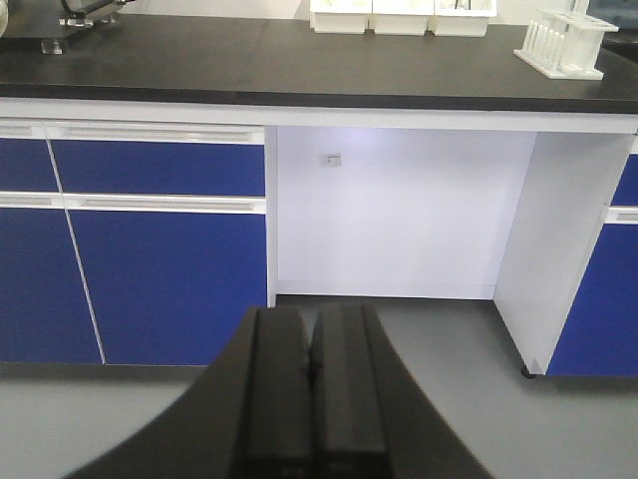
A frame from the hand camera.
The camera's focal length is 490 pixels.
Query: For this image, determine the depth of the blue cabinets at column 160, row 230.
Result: 38.7 inches.
